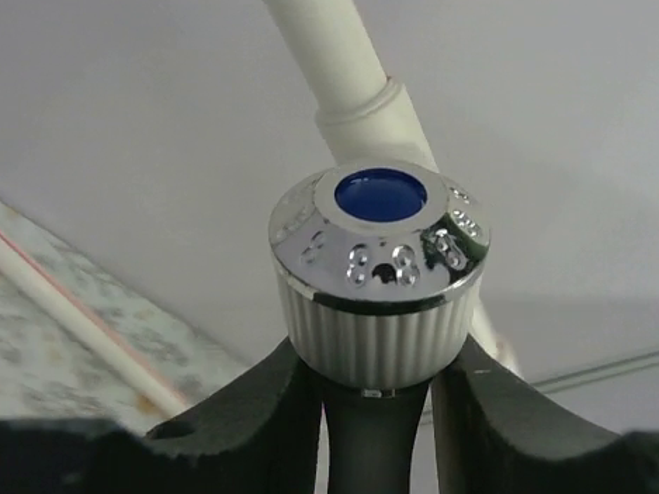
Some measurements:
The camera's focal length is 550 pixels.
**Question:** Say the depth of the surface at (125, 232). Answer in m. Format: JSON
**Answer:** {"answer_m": 0.580}

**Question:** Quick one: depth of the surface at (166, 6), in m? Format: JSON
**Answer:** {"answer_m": 0.394}

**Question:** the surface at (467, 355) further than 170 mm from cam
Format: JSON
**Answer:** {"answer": false}

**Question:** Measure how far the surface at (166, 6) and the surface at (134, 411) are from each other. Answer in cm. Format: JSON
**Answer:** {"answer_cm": 39.9}

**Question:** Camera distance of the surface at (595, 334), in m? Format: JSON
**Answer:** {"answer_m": 0.858}

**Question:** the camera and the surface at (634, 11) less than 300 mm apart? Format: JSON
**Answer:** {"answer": false}

